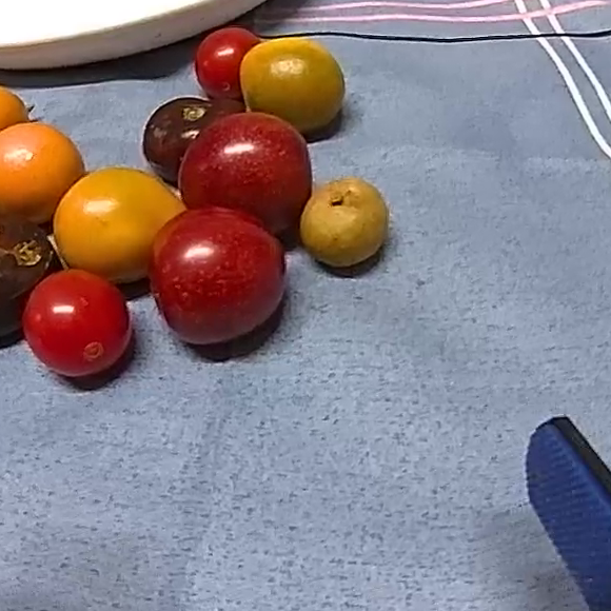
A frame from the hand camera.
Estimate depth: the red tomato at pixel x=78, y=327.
16.7 centimeters
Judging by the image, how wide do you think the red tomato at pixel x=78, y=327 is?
3.0 centimeters
